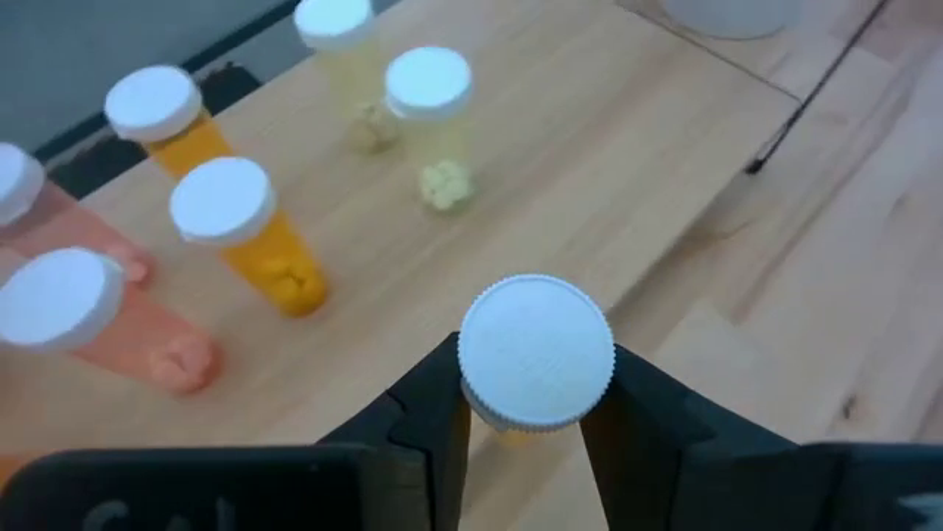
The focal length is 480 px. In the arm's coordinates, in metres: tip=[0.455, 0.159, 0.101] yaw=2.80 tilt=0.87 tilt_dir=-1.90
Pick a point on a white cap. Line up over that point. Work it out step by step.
White cap: at (535, 334)
Where the gripper would land: (520, 353)
Gap right in the image ≈ 0.000 m
Gap up in the image ≈ -0.007 m (as if seen from straight overhead; perspective puts the point's pixel above the landing spot)
Image right, in the arm's axes = (cos(yaw), sin(yaw)) = (cos(2.80), sin(2.80)) = (-0.942, 0.335)
Image up, in the arm's axes = (-sin(yaw), cos(yaw)) = (-0.335, -0.942)
Move = gap right × image right + gap up × image up = 0.000 × (-0.942, 0.335) + (-0.007) × (-0.335, -0.942) = (0.002, 0.007) m
Goal = tip + move = (0.455, 0.159) + (0.002, 0.007) = (0.457, 0.166) m
Distance to move = √(0.002² + 0.007²) = 0.007 m
Lined up before moving (within 0.02 m)? 0.007 < 0.02, so yes
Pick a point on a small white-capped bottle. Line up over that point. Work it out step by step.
Small white-capped bottle: at (430, 73)
Where the gripper would land: (520, 353)
Gap right in the image ≈ -0.024 m
Gap up in the image ≈ 0.086 m
Image right, in the arm's axes = (cos(yaw), sin(yaw)) = (cos(2.80), sin(2.80)) = (-0.942, 0.335)
Image up, in the arm's axes = (-sin(yaw), cos(yaw)) = (-0.335, -0.942)
Move = gap right × image right + gap up × image up = -0.024 × (-0.942, 0.335) + 0.086 × (-0.335, -0.942) = (-0.006, -0.089) m
Goal = tip + move = (0.455, 0.159) + (-0.006, -0.089) = (0.449, 0.070) m
Distance to move = √((-0.006)² + (-0.089)²) = 0.089 m
Lined up before moving (within 0.02 m)? 0.089 ≥ 0.02, so no
